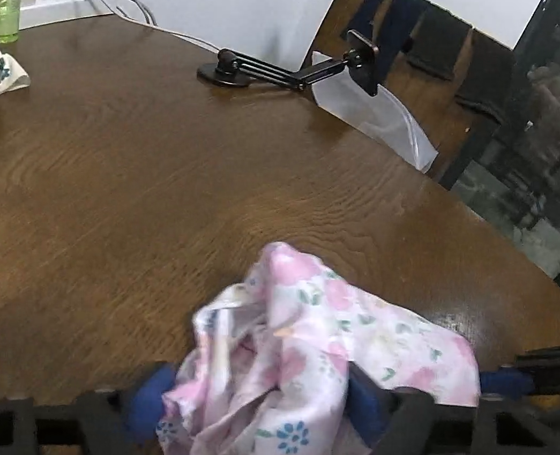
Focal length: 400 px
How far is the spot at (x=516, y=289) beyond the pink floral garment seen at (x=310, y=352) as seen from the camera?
0.195 meters

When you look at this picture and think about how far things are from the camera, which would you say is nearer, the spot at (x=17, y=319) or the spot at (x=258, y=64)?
the spot at (x=17, y=319)

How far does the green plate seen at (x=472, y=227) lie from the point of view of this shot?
I don't see a green plate.

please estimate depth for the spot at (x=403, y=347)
0.163 meters

